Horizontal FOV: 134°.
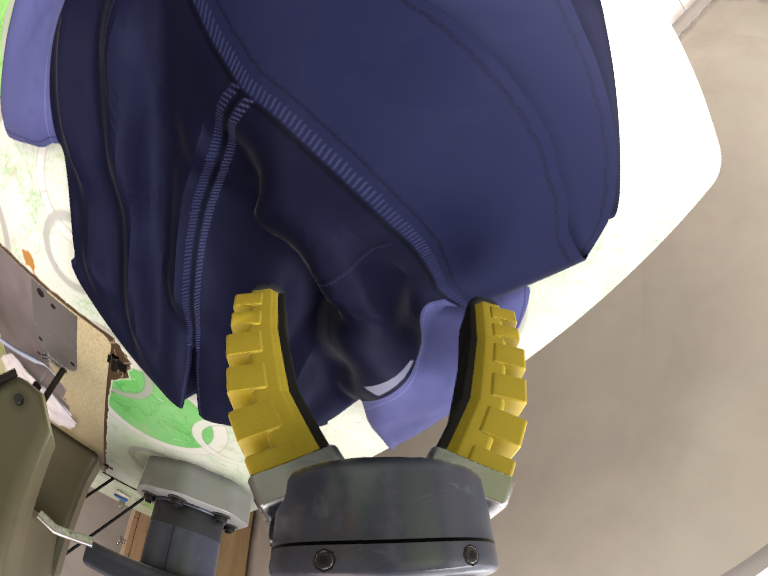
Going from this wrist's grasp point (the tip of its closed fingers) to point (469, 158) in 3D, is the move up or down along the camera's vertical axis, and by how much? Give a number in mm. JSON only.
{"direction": "up", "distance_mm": 58}

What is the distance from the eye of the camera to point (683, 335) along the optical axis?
0.327 metres

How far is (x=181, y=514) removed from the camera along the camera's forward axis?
0.278m

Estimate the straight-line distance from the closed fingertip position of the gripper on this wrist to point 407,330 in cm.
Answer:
2.8

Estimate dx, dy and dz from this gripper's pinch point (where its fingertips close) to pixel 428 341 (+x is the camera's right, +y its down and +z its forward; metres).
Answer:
(0.026, 0.011, 0.047)

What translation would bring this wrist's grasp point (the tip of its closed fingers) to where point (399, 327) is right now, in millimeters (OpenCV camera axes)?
(9, 0, 18)

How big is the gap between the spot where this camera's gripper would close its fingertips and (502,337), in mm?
46

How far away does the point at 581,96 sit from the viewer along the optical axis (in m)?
0.110

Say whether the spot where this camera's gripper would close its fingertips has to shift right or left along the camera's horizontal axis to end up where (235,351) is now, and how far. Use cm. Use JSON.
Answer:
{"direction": "left", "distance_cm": 4.1}

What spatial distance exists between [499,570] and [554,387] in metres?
0.310

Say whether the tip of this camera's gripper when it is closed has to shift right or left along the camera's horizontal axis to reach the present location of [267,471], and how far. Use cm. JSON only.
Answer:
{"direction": "left", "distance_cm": 2.2}

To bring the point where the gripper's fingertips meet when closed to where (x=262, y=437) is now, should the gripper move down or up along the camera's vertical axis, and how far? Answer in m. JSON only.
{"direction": "down", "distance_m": 0.020}

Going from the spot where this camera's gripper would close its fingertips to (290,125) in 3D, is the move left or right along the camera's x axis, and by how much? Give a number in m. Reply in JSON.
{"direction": "left", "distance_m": 0.026}

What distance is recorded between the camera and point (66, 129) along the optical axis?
9.3cm

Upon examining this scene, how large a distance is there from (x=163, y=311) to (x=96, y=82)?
13.4cm

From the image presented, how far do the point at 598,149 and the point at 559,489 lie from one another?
454mm

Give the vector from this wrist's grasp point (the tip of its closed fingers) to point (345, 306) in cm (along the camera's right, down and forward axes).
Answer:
(-1.2, -0.9, 0.0)

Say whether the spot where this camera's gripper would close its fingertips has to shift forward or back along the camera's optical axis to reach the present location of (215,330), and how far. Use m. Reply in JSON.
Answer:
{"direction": "forward", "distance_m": 0.063}

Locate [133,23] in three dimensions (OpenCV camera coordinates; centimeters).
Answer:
(-10.0, -10.6, 7.3)

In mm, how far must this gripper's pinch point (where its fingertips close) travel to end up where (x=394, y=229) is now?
38
